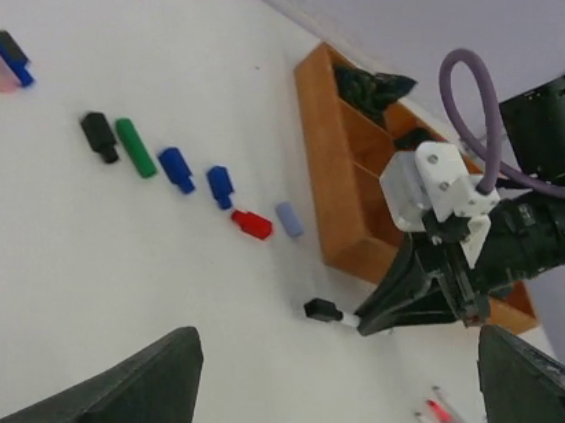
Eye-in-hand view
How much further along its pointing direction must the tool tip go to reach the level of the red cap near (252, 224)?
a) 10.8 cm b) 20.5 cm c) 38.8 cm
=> b
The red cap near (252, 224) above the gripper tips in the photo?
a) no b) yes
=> b
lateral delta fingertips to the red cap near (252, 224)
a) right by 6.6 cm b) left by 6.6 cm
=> b
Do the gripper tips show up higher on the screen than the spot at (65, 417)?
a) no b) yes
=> b
